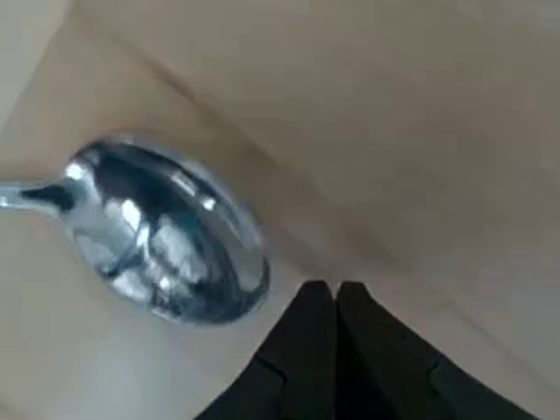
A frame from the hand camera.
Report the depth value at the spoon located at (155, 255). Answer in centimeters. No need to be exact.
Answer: 12 cm
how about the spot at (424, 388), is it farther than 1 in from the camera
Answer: yep
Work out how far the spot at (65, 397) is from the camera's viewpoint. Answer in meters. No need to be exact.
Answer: 0.15 m
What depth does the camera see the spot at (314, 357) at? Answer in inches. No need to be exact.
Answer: 3 in
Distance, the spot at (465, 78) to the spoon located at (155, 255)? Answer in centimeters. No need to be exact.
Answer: 7 cm
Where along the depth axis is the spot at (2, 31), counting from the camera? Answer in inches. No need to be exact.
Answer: 5 in
